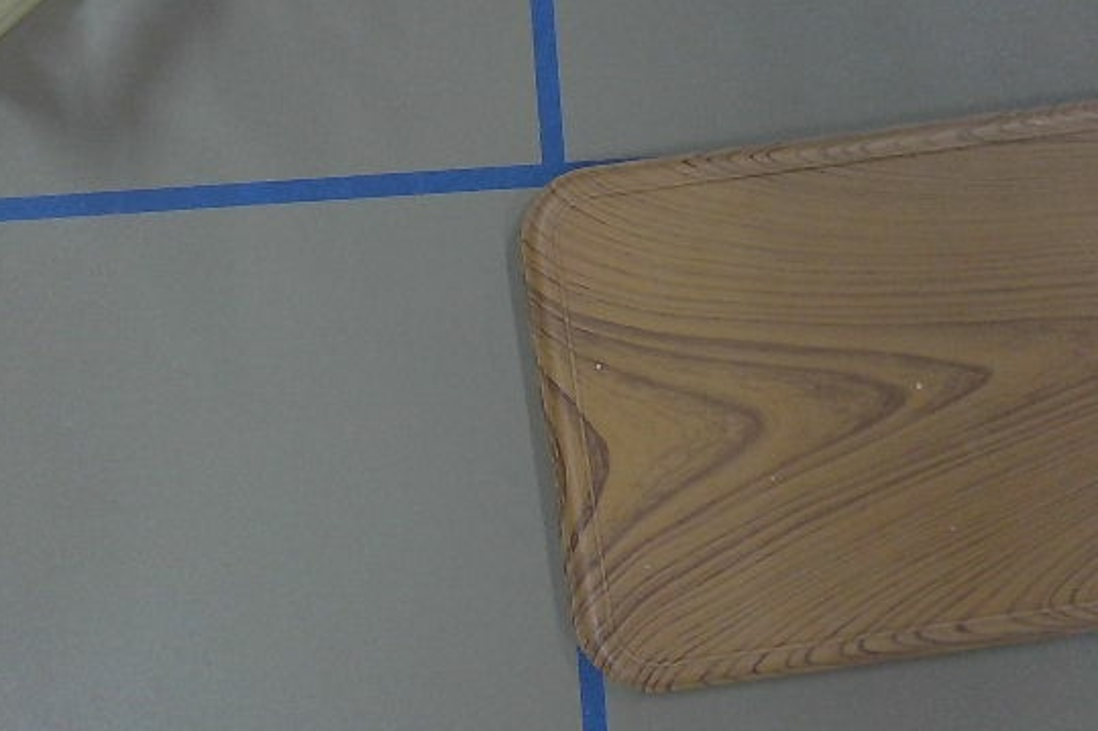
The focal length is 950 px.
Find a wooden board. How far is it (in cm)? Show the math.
Pixel: (813, 414)
Edge pixels: (802, 144), (871, 663)
Span in the image = √((871 − 802)² + (663 − 144)²) = 524 px
True span ≈ 21.3 cm
Distance = focal length × true span ÷ span in the image = 950 × 21.3 ÷ 524 = 38.6 cm
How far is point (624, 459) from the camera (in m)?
0.387
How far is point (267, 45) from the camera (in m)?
0.412
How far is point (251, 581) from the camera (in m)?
0.395
